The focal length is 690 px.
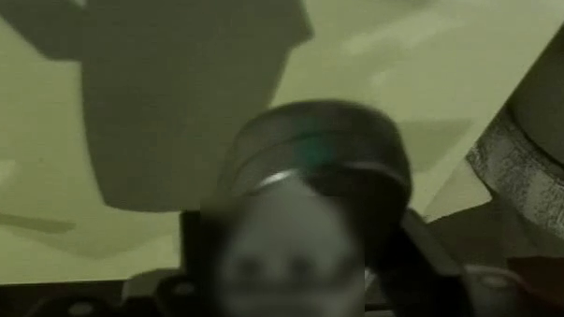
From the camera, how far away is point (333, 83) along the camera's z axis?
0.201m

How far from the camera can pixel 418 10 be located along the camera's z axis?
17.5cm

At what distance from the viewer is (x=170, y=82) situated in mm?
191

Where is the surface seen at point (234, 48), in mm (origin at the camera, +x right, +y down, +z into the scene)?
(-13, -29, 180)

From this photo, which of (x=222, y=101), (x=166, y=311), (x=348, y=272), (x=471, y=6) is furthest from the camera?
(x=222, y=101)

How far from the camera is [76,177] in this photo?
0.790 ft

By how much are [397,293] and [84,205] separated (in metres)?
0.148

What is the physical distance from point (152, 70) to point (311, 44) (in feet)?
0.141

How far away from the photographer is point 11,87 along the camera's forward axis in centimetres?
18.3

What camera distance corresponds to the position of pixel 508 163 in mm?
1549

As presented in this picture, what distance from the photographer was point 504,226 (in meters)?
1.848

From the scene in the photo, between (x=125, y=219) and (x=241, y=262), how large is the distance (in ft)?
0.510

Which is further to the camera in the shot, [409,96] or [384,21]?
[409,96]

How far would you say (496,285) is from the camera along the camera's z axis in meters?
0.134

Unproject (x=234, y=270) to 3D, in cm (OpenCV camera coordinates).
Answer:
(-1.0, 2.3, 14.3)

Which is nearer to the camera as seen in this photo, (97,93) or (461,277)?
(461,277)

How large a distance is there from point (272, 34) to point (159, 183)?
0.321ft

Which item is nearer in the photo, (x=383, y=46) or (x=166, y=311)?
(x=166, y=311)

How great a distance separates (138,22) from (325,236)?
0.069 meters

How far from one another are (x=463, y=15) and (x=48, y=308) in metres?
0.122

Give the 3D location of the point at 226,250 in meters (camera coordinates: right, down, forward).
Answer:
(-0.012, 0.019, 0.141)

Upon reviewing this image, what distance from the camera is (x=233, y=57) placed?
18.4cm

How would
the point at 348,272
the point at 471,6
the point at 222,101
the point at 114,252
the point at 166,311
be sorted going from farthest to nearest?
the point at 114,252
the point at 222,101
the point at 471,6
the point at 348,272
the point at 166,311
